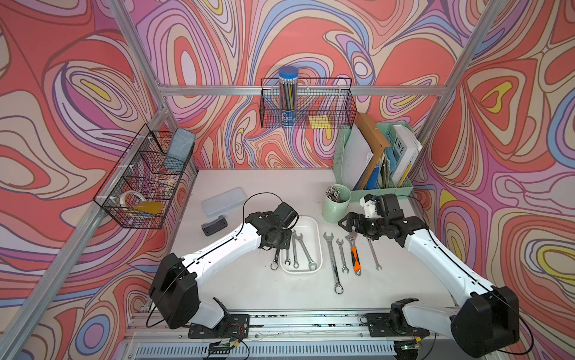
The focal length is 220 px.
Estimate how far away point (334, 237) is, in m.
0.964
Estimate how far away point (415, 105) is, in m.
0.983
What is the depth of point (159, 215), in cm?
66.9
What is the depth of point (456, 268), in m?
0.460
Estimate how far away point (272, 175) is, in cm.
125.9
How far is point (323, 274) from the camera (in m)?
0.871
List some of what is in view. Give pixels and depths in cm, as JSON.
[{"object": "orange handled adjustable wrench", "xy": [355, 257], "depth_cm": 89.7}, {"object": "long chrome combination wrench", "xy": [338, 289], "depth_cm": 82.9}, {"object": "thin chrome wrench", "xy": [377, 266], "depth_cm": 88.1}, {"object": "small chrome open wrench", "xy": [345, 269], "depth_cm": 87.8}, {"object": "small grey plastic box", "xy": [208, 228], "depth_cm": 96.1}, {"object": "translucent box lid", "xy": [223, 202], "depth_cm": 111.7}]
